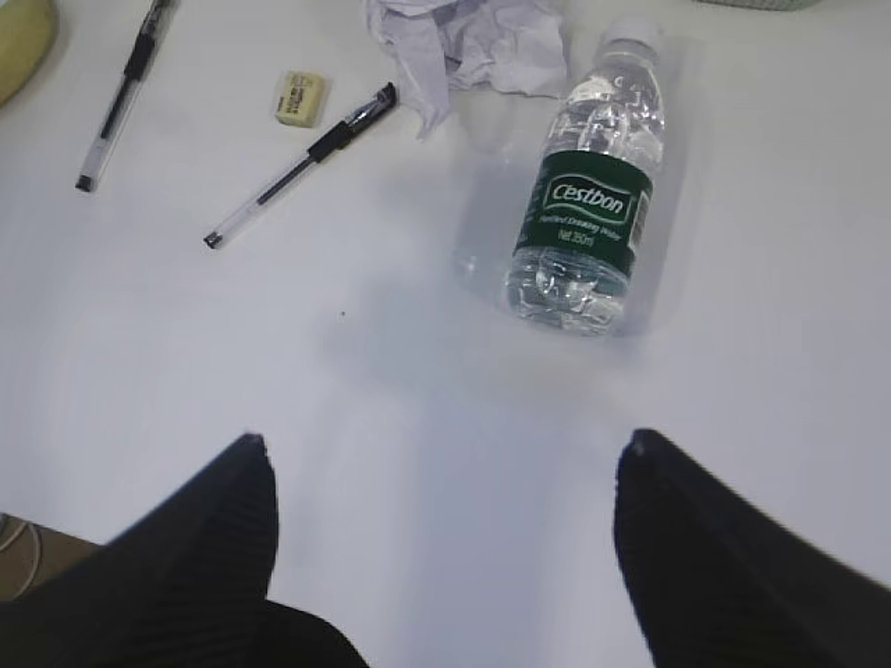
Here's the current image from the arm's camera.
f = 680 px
### Please work out how wide the small yellow eraser is. Tell me briefly.
I'd put it at 2.7 cm.

### Distance between the small yellow eraser at (298, 98) and the crumpled waste paper at (467, 48) please
Tell me briefly.
About 10.9 cm, straight-line.

